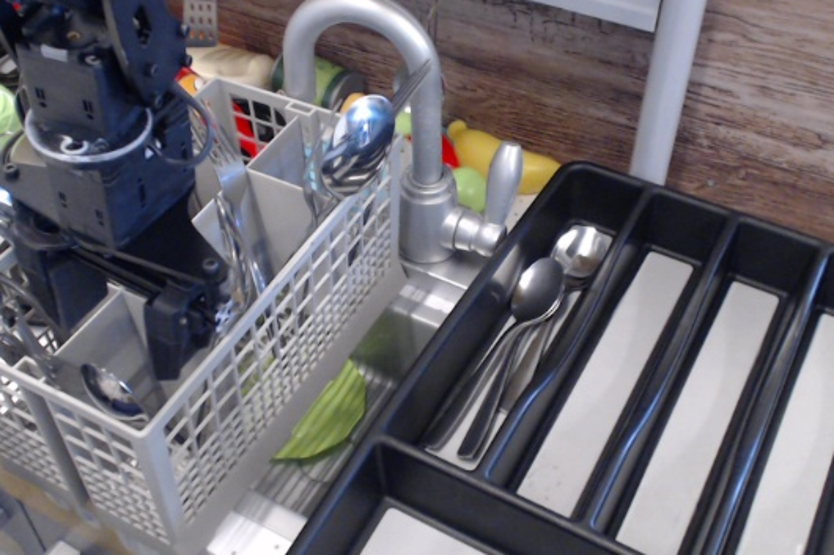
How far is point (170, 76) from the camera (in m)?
0.319
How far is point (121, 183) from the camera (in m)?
0.325
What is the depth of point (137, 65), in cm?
29.4
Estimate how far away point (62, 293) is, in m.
0.385
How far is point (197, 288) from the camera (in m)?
0.351
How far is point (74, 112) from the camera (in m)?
0.302
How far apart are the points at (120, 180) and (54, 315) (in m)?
0.096
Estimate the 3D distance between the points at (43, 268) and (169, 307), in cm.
6.2
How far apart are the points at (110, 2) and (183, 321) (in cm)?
12.5
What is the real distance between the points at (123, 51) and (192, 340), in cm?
13.7
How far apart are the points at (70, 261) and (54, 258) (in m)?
0.014
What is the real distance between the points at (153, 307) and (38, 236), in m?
0.059
